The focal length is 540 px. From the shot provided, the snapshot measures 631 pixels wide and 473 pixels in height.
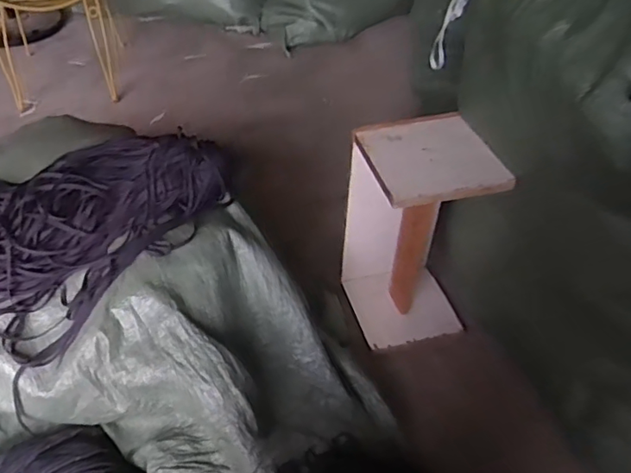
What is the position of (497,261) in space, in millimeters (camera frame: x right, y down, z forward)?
(361, 51, 1118)

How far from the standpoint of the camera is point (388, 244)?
1178mm

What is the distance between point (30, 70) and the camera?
1967mm

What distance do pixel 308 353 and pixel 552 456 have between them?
0.439 m

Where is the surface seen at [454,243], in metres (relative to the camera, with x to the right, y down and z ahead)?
(0.308, 0.019, 1.248)

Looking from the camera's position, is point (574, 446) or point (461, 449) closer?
point (574, 446)

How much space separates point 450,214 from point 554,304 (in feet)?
1.053

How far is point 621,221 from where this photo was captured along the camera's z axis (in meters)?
0.804

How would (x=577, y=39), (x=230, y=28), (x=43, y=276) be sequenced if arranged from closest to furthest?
(x=577, y=39) < (x=43, y=276) < (x=230, y=28)

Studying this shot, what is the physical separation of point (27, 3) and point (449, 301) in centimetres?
166.3

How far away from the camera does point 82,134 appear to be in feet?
3.665

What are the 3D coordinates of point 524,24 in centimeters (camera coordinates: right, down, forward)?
(28.3, -28.8, 78.8)

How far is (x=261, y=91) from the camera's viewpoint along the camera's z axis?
2.003m

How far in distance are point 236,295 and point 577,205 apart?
54.3cm

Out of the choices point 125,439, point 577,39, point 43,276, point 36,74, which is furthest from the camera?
point 36,74

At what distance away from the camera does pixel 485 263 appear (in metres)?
1.160

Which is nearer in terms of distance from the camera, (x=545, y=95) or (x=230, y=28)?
(x=545, y=95)

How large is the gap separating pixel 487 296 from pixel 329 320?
34.1 cm

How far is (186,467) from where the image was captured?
2.542ft

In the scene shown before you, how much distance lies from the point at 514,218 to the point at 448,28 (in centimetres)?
60.4

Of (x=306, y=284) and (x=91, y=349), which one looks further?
(x=306, y=284)

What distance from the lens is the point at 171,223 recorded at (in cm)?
87.2

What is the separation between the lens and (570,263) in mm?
905
